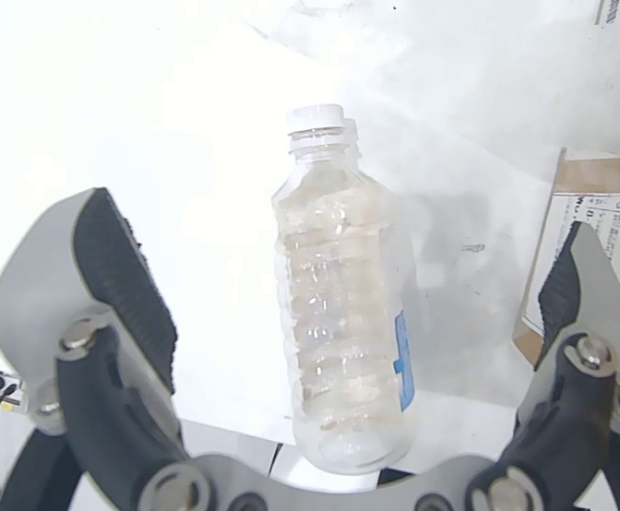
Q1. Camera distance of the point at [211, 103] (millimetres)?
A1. 258 mm.

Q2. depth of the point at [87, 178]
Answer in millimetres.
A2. 277 mm.

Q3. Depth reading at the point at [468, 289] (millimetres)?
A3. 262 mm.

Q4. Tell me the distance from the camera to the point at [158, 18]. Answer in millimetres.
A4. 251 mm.

